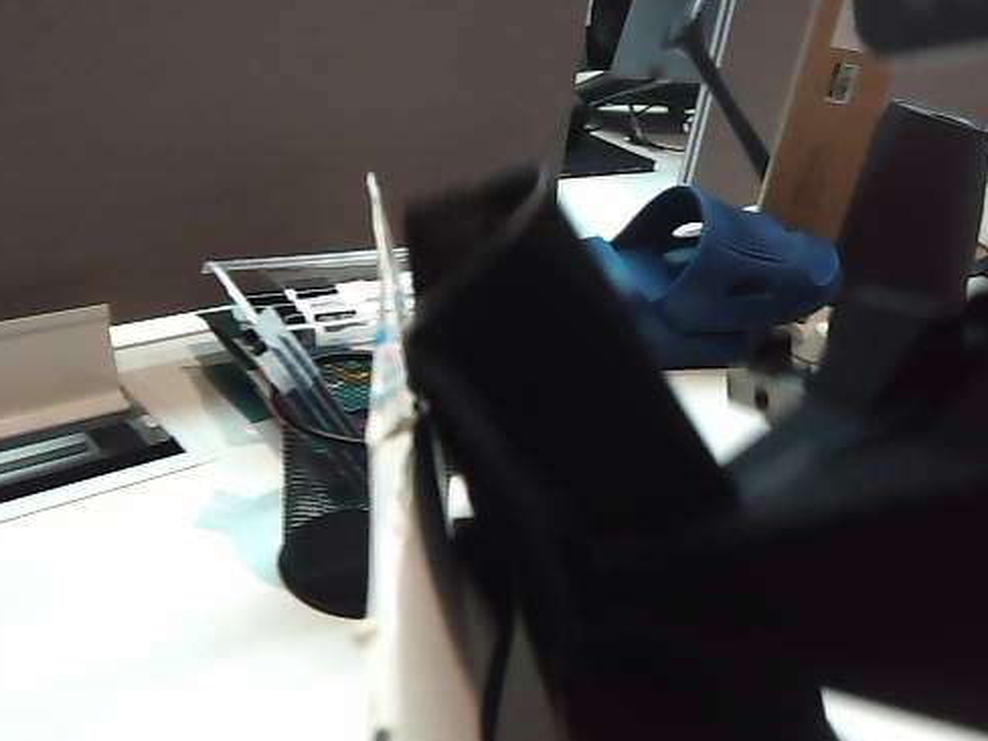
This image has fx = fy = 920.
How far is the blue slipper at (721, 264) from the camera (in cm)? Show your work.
Actual span ≈ 12.5 cm
Edge pixels: (675, 189), (761, 329)
Span in the image = √((761 - 675)² + (329 - 189)²) = 164 px
Depth = focal length × actual span / span in the image = 920 × 12.5 / 164 = 70.1 cm
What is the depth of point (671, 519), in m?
0.13
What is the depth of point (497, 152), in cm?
76.0
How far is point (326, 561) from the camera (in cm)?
44.7
